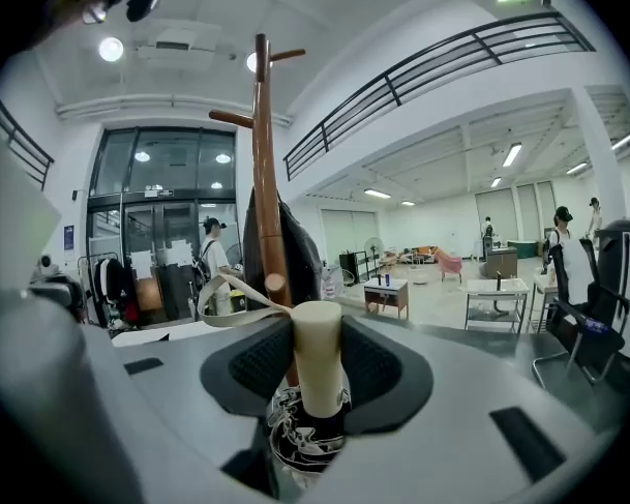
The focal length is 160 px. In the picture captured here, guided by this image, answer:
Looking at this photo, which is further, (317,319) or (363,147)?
(363,147)

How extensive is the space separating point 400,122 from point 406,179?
206.2 centimetres

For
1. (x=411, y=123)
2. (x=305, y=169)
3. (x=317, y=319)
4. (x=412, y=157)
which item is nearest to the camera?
(x=317, y=319)

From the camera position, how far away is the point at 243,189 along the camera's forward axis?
3.11m

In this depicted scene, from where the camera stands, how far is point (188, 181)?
2668 mm

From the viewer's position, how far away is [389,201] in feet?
16.30

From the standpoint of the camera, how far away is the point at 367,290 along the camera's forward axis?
2.27 m

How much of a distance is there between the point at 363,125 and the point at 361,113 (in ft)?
0.83

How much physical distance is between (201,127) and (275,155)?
6.704 feet

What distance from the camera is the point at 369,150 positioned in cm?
182.0

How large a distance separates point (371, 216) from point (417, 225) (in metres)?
1.78

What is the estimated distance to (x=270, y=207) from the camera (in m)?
0.20

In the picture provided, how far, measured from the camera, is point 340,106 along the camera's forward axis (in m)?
2.10

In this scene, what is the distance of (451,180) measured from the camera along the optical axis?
2875 mm

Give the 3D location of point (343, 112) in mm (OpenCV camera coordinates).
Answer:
(495, -2440, 2134)

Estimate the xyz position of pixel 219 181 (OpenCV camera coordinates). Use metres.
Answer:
(-2.179, -1.578, 3.063)

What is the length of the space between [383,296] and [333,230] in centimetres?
292.3

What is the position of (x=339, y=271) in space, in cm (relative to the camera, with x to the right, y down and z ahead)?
(63.5, 50.7, 396.6)

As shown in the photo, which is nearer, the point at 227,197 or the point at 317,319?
the point at 317,319

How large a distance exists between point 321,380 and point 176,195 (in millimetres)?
3992

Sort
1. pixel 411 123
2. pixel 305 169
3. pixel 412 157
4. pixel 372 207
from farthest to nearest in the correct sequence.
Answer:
pixel 372 207
pixel 305 169
pixel 412 157
pixel 411 123

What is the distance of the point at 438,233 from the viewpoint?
15.117ft
